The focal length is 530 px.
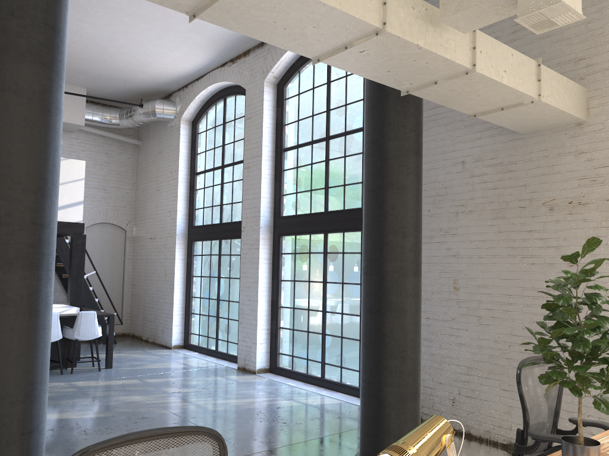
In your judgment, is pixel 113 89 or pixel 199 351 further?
pixel 113 89

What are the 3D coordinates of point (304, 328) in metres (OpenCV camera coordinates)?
(0.00, 1.39, 7.94)

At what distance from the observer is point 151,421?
221 inches

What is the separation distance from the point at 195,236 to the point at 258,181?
2706 millimetres

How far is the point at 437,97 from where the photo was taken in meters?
4.09

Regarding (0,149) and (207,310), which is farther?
(207,310)

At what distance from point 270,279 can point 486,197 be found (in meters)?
4.15

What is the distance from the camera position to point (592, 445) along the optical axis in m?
2.43

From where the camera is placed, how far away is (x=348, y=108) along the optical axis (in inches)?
294

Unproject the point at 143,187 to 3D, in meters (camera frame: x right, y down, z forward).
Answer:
(-3.74, -1.12, 12.28)

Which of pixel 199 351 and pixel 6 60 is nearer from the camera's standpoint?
pixel 6 60

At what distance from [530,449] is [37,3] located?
3.73 m

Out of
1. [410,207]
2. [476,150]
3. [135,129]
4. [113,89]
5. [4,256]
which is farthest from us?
[135,129]

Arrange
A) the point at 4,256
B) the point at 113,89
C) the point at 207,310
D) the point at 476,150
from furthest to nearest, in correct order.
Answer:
the point at 113,89 > the point at 207,310 > the point at 476,150 > the point at 4,256

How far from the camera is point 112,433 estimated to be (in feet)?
17.0

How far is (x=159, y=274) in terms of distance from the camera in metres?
11.3

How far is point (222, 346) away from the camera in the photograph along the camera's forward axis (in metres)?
9.76

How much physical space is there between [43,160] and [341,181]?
5.15 metres

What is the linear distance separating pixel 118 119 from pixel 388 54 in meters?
9.72

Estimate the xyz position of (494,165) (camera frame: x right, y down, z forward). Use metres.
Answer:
(1.91, -0.71, 5.29)

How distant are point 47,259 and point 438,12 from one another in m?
2.71

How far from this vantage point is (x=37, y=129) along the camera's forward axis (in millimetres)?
2696

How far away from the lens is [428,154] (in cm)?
594
